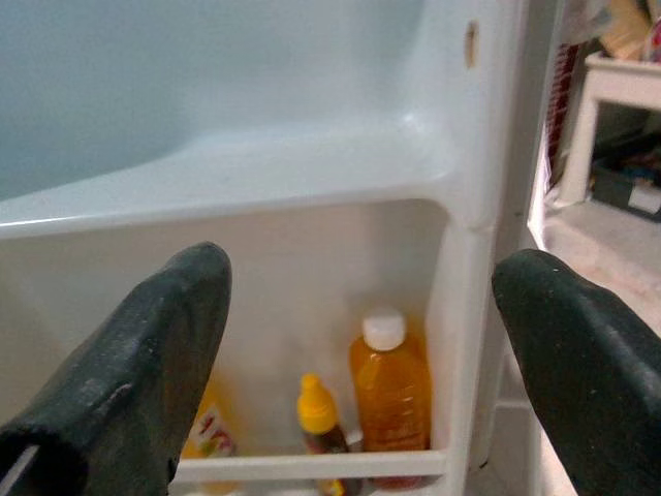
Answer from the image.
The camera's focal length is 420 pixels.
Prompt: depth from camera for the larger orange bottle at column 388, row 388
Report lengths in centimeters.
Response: 31.5 centimeters

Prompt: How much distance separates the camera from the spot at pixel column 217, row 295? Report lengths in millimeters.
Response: 89 millimeters

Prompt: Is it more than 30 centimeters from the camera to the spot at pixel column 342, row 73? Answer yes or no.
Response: No

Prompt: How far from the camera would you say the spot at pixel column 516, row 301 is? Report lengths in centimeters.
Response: 9.1 centimeters

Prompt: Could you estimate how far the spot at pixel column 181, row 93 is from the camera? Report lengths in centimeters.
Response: 22.4 centimeters

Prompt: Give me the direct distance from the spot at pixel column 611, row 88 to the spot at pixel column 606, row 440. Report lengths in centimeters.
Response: 120.3 centimeters

